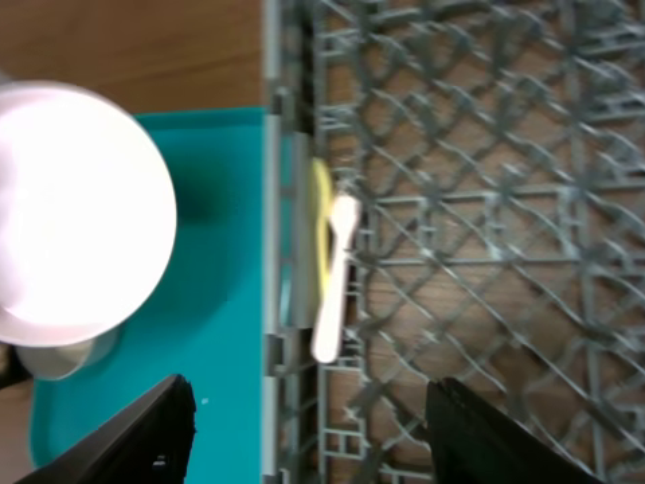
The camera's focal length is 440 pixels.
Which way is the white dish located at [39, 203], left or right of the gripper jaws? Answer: Left
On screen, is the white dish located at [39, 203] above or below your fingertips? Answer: Above
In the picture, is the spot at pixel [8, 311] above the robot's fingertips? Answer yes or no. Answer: Yes
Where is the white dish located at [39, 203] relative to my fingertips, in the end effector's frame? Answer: Left 20.9 cm, down 4.2 cm and forward 24.2 cm
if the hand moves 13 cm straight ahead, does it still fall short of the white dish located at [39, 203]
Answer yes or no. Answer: Yes
